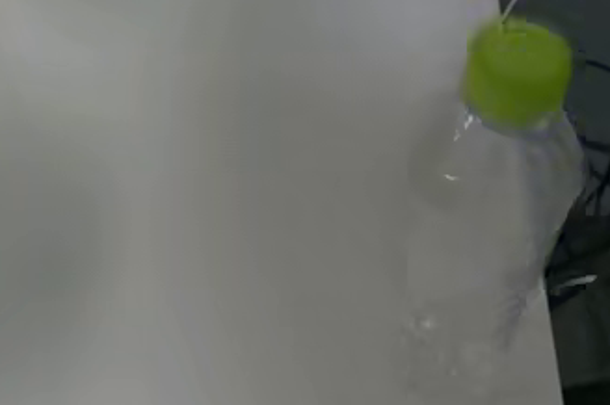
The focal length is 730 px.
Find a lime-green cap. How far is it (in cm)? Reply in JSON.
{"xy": [516, 73], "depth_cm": 20.9}
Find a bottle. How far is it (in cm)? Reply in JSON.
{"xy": [490, 188], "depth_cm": 23.7}
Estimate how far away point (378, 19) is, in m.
0.530
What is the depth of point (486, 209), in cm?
24.3
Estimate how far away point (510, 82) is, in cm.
20.9
